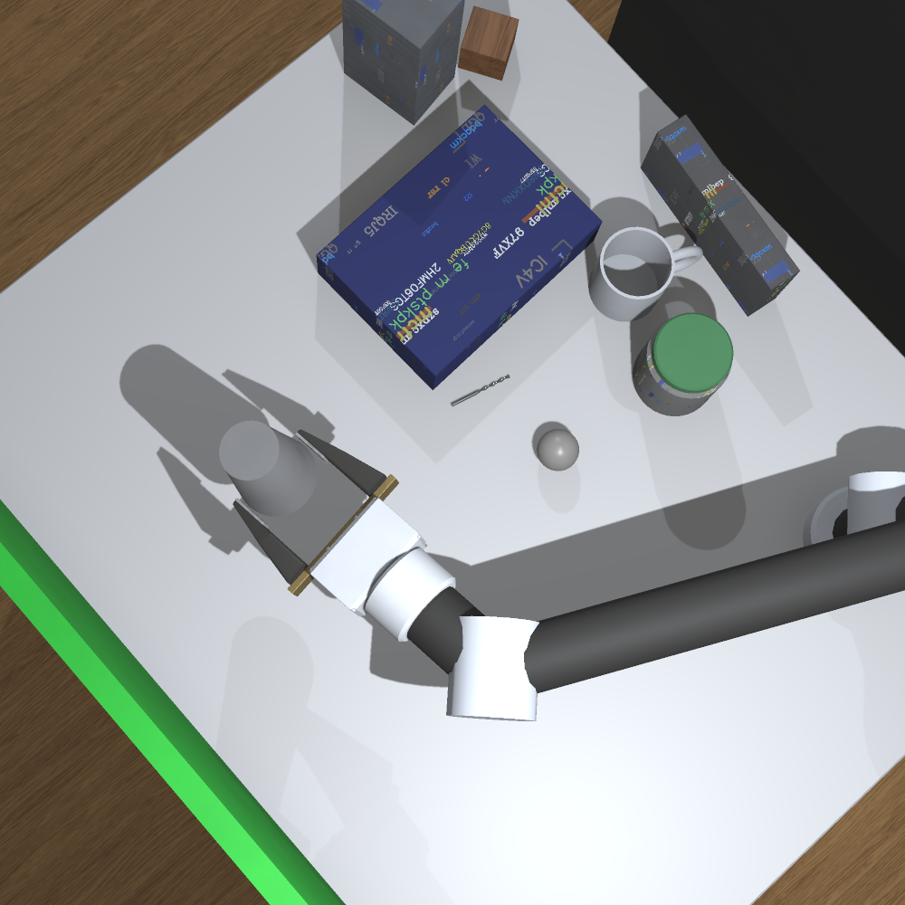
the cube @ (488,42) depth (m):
1.52
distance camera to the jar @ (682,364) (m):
1.41
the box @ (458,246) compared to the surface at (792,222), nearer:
box @ (458,246)
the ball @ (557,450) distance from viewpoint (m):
1.46
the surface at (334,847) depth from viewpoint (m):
1.42
